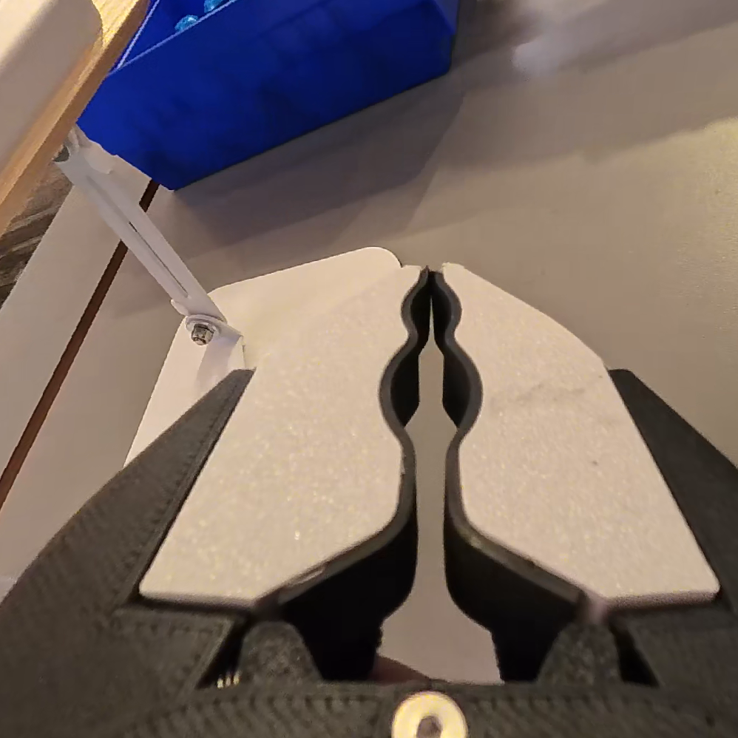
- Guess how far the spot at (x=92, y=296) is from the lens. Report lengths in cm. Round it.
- 50 cm
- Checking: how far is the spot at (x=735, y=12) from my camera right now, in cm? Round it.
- 25 cm
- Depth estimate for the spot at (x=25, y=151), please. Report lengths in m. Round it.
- 0.19 m
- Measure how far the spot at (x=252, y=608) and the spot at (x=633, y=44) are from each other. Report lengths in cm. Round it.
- 32 cm
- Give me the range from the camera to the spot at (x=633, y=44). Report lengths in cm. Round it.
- 28 cm
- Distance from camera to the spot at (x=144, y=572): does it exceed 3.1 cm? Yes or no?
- yes
